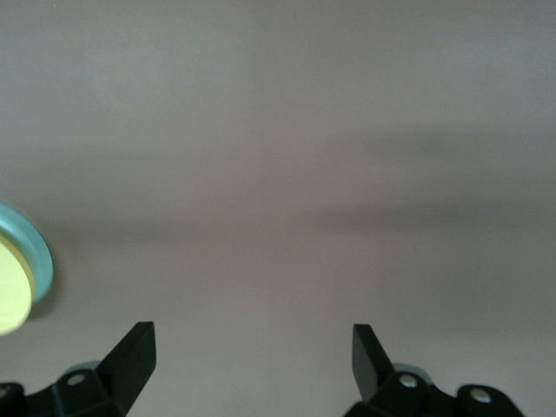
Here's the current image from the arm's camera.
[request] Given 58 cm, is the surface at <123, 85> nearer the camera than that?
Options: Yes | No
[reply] Yes
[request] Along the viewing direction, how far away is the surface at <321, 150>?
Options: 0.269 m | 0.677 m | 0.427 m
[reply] 0.427 m
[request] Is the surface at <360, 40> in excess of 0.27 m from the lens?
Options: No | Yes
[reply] Yes
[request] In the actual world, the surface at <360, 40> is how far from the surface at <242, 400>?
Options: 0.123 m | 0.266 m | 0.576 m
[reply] 0.576 m
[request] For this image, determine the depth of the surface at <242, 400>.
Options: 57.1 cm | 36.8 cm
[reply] 57.1 cm
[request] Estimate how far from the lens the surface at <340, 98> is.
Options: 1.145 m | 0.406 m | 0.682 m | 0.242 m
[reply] 0.406 m
